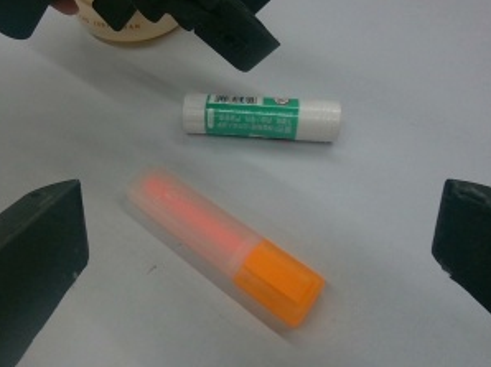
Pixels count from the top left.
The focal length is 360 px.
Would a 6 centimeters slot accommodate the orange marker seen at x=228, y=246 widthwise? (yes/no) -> Yes.
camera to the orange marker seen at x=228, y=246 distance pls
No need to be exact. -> 17 centimeters.
